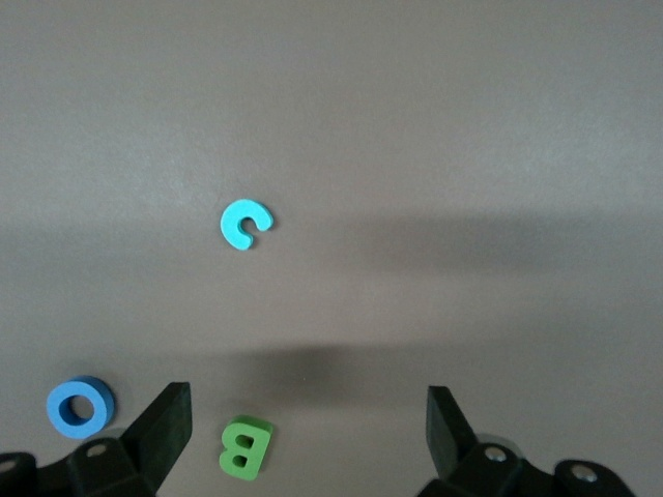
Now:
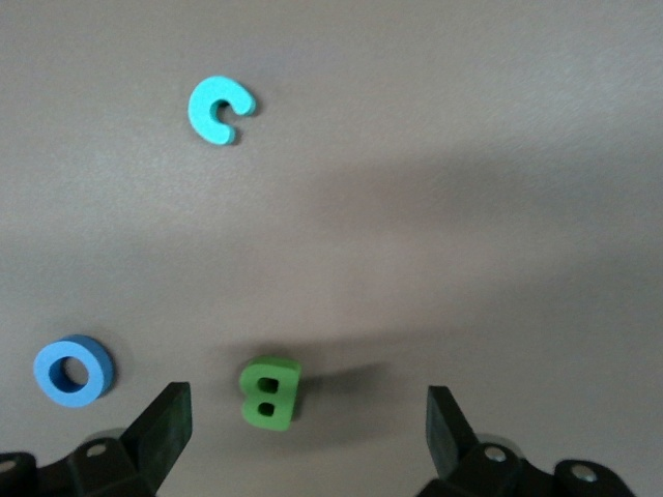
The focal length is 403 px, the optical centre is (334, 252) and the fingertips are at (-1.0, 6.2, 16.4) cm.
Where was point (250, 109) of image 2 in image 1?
[269, 225]
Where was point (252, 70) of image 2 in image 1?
[274, 197]
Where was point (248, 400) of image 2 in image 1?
[226, 451]
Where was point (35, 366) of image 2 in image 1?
[48, 401]
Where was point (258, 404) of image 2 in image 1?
[234, 456]
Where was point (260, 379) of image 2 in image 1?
[239, 436]
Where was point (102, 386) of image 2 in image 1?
[104, 421]
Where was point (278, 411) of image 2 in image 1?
[249, 463]
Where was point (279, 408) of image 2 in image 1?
[250, 461]
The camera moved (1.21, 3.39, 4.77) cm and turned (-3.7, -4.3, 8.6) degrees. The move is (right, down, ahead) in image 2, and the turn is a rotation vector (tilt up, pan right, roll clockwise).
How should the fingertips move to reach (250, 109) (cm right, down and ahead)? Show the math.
Same point in image 1: (269, 225)
Lens distortion: small
Corrected for the turn = (269, 225) rotated by (3.7, 4.3, -8.6) degrees = (294, 207)
Disparity in y = 207 − 109 = 98 px
Pixels from centre = 207 − 252 = -45 px
Depth = (focal length × move down − pixels from centre × move ahead) / disparity = (403 × 3.39 − (-45) × 4.77) / 98 = (1366.17 − (-214.65)) / 98 = 1580.82 / 98 = 16.1 cm
Right of the camera = (x − centre x) × depth / focal length = (250 − 334) × 16.1 / 403 = -3.4 cm
Down from the camera = (y − centre y) × depth / focal length = (109 − 252) × 16.1 / 403 = -5.7 cm
Offset = (right, down, depth) − fingertips = (-3.4, -5.7, 16.1) − (-1.0, 6.2, 16.4) = (-2.4, -11.9, -0.3) cm
Between the fingers? no
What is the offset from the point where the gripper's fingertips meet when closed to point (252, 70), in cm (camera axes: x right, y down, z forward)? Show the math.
Same point in image 1: (274, 197)
Lens distortion: small
Corrected for the turn = (274, 197) rotated by (3.7, 4.3, -8.6) degrees = (295, 178)
Disparity in y = 178 − 70 = 108 px
Pixels from centre = 178 − 252 = -74 px
Depth = (focal length × move down − pixels from centre × move ahead) / disparity = (403 × 3.39 − (-74) × 4.77) / 108 = (1366.17 − (-352.98)) / 108 = 1719.15 / 108 = 15.9 cm
Right of the camera = (x − centre x) × depth / focal length = (252 − 334) × 15.9 / 403 = -3.2 cm
Down from the camera = (y − centre y) × depth / focal length = (70 − 252) × 15.9 / 403 = -7.2 cm
Offset = (right, down, depth) − fingertips = (-3.2, -7.2, 15.9) − (-1.0, 6.2, 16.4) = (-2.2, -13.4, -0.5) cm
Between the fingers? no
